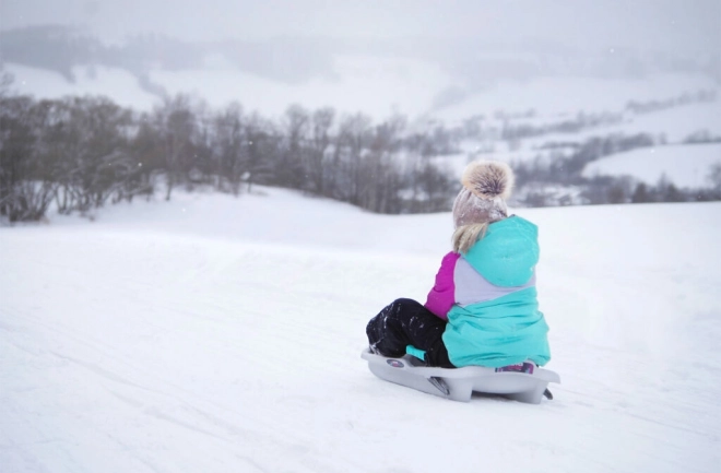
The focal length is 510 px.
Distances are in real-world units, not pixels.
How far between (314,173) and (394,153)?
7.13m

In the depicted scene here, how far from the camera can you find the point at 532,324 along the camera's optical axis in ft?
11.2

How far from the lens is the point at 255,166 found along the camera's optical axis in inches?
1706

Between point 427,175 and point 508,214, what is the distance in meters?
35.0

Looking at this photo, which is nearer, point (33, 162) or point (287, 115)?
point (33, 162)

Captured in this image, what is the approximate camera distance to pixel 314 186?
140 feet

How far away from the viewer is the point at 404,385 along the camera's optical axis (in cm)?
376

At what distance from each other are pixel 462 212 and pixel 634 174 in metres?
25.5

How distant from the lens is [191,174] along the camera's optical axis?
41.4 metres

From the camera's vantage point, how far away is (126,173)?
35938 mm

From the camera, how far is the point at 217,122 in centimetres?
4538

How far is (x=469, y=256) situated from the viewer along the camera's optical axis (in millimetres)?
3361

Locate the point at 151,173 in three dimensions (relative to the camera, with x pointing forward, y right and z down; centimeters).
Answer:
(3800, -1545, -468)

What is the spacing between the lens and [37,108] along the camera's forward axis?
110 ft

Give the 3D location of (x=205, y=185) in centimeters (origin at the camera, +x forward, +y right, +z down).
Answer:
(4116, -1236, -411)

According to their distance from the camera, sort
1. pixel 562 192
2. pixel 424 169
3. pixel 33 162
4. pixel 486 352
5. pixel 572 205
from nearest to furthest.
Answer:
pixel 486 352 → pixel 572 205 → pixel 562 192 → pixel 33 162 → pixel 424 169

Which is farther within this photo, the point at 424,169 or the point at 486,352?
the point at 424,169

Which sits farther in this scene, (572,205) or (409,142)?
(409,142)

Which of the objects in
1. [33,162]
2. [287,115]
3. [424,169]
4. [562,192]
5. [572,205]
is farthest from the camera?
[287,115]

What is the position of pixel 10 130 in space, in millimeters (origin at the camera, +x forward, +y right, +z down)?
(30969, -21067, -6376)

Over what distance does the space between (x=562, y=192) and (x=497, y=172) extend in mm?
22122

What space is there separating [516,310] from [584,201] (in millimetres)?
19890

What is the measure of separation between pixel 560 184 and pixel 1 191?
3151 centimetres
